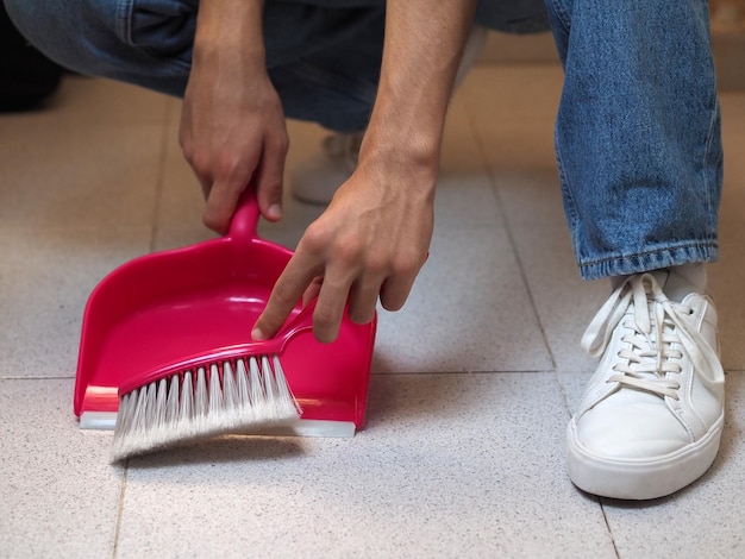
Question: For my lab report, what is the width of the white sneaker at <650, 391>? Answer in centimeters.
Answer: 9.4 cm

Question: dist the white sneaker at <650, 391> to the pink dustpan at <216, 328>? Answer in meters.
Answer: 0.337 m

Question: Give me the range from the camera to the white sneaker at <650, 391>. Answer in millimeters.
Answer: 985 mm

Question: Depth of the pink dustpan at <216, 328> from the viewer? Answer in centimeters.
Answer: 109.1 cm

